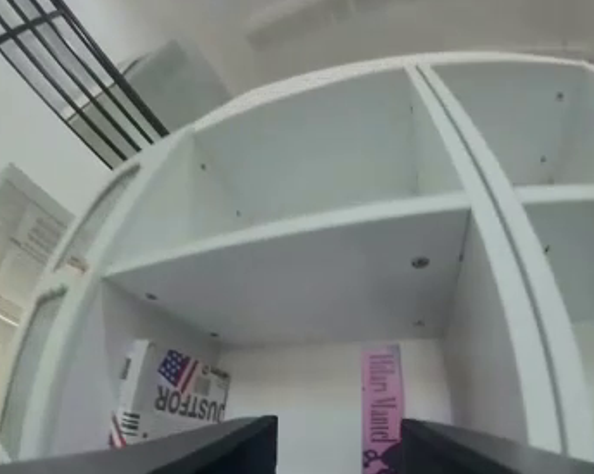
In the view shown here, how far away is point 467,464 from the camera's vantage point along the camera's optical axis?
0.04 meters

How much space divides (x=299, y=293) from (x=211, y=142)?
0.38 m

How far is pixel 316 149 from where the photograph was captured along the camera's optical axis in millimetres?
481

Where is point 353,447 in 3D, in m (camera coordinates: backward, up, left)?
(-0.260, -0.269, -0.066)

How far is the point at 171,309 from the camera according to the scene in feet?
1.11

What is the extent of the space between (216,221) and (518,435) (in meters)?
0.54

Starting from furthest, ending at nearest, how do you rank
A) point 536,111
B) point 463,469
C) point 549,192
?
point 536,111
point 549,192
point 463,469

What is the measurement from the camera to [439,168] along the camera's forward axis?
238 millimetres

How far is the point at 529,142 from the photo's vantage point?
1.169 feet

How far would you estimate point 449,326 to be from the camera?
0.25 meters

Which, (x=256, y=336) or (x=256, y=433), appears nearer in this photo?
(x=256, y=433)

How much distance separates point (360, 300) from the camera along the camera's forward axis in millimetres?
258

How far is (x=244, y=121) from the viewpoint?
466 mm

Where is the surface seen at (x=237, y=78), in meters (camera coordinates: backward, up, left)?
(-3.299, 2.079, 0.800)

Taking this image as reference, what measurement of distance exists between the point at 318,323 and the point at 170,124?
134.96 inches

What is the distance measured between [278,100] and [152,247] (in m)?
0.30

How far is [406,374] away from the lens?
29.5 centimetres

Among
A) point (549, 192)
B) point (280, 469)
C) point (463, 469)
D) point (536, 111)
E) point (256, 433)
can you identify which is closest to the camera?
point (463, 469)

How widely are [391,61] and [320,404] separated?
0.54 metres

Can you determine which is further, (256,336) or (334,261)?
(256,336)

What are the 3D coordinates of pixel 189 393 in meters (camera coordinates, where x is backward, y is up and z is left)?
(-0.317, -0.213, 0.160)

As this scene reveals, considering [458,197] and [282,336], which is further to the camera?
[282,336]

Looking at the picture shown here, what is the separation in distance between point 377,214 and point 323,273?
7.9 cm
